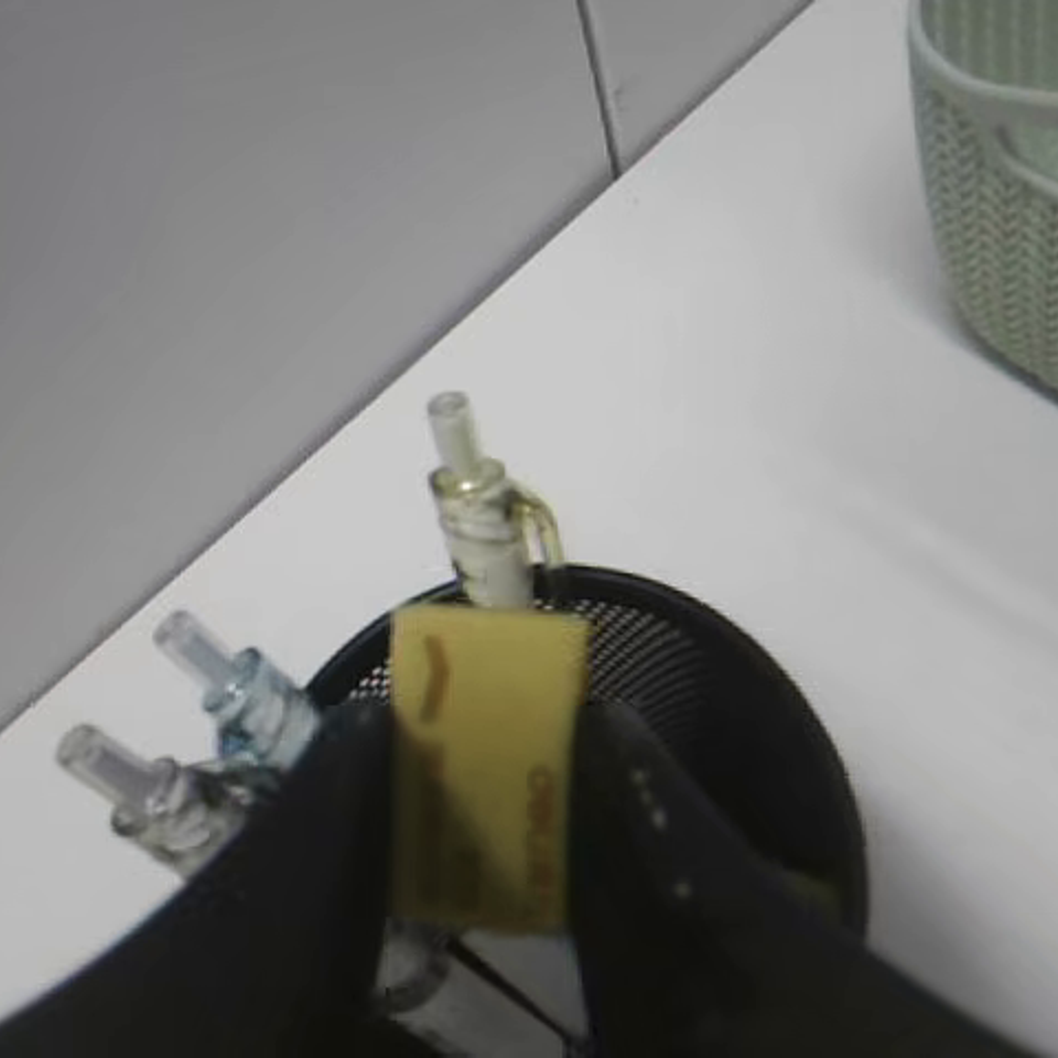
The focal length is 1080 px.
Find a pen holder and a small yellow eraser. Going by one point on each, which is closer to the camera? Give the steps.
Pen holder: pixel (713, 695), depth ≈ 15.3 cm
Small yellow eraser: pixel (488, 682), depth ≈ 11.3 cm
Compare the depths: 11.3 < 15.3
Closer to the camera: small yellow eraser
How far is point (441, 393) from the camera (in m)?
0.321
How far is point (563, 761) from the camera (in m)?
0.112
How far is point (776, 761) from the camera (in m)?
0.143
